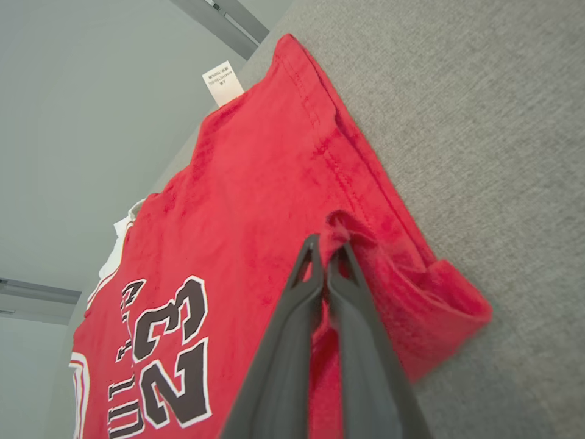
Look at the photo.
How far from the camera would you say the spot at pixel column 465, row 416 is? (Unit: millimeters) 91 mm
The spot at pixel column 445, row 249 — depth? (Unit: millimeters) 107 mm
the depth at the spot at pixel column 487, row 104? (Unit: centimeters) 11.1 cm
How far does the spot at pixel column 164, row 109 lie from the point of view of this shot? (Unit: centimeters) 67.4 cm
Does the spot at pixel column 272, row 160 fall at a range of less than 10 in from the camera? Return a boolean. true
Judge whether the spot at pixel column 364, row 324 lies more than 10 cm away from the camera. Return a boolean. false
